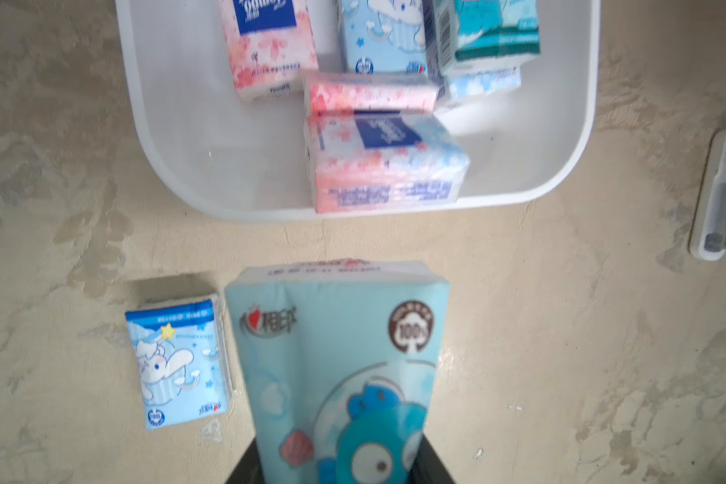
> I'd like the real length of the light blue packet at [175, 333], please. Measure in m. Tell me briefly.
0.071 m end to end.
